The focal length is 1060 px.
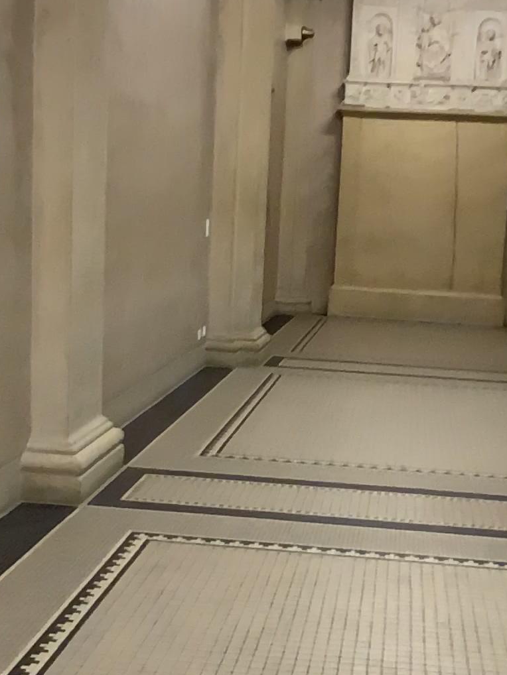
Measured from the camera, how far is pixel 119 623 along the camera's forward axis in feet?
11.4

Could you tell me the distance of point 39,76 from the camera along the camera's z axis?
4.70 metres

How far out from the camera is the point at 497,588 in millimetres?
3914

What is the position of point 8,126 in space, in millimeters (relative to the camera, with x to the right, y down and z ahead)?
(-1002, -868, 4474)

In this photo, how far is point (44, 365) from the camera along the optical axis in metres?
4.89

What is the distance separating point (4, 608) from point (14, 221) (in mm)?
1754

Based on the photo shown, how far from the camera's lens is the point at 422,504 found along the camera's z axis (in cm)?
481

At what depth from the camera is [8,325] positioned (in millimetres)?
4619

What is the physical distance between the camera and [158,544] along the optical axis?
14.0ft

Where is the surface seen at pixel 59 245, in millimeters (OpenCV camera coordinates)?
(-878, -415, 4895)

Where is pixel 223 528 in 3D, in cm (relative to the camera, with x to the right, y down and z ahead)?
(-13, 81, 447)

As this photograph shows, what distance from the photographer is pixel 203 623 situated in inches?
137

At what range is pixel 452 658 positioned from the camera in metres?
3.27
